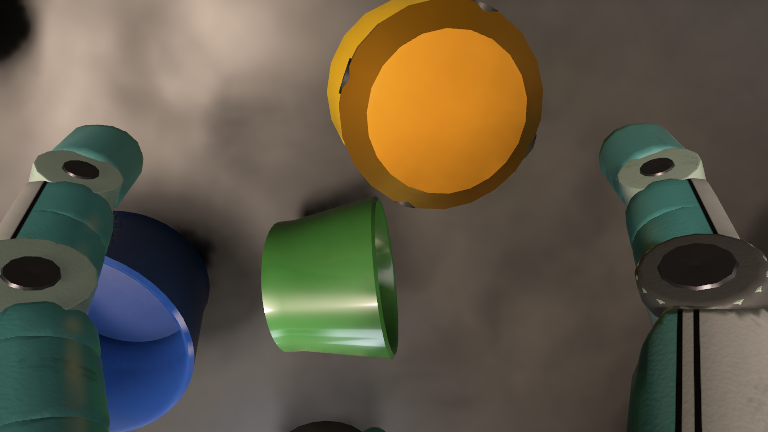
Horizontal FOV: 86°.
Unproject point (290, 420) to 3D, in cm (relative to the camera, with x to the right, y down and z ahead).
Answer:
(-4.9, 10.8, 21.8)

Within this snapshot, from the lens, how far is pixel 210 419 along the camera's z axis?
0.213m

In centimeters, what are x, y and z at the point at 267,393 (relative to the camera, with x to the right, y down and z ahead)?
(-5.9, 9.0, 21.0)

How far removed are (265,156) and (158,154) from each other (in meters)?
0.040

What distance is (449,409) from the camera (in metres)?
0.226

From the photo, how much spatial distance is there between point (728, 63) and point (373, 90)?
166 millimetres

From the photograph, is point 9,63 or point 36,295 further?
point 9,63

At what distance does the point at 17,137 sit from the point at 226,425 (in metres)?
0.160

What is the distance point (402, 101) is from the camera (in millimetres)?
90

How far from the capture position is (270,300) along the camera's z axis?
13.5 centimetres

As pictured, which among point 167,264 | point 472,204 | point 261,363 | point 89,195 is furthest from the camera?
point 261,363

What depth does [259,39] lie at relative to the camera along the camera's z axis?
0.148 m

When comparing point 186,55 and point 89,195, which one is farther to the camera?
point 186,55

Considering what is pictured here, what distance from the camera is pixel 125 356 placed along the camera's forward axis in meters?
0.180

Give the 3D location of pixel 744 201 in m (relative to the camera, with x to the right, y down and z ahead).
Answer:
(0.168, -0.007, 0.193)

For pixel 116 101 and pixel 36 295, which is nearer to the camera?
pixel 36 295

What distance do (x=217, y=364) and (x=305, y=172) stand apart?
107 mm

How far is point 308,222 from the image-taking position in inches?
5.74

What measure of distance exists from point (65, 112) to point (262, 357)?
0.131 m

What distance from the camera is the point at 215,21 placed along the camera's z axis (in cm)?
14.5

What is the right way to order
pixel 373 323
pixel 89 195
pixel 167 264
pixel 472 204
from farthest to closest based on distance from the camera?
pixel 472 204 → pixel 167 264 → pixel 373 323 → pixel 89 195

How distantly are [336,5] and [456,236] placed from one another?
0.105 m

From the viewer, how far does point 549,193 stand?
0.182 m
